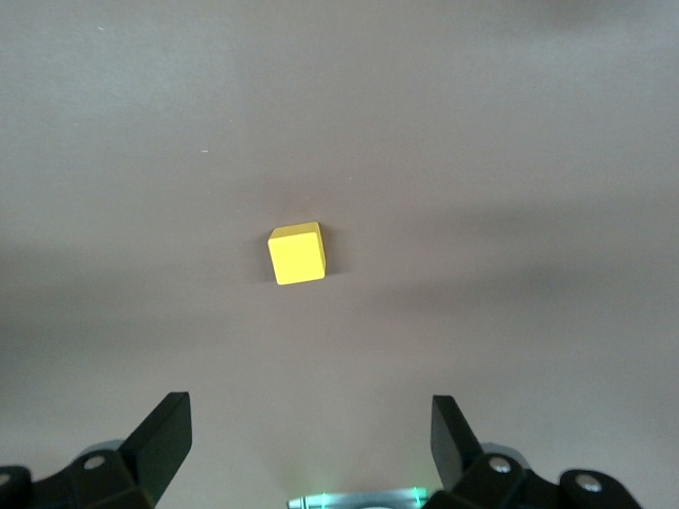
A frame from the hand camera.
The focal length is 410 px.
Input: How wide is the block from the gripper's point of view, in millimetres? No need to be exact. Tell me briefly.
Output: Close to 54 millimetres.
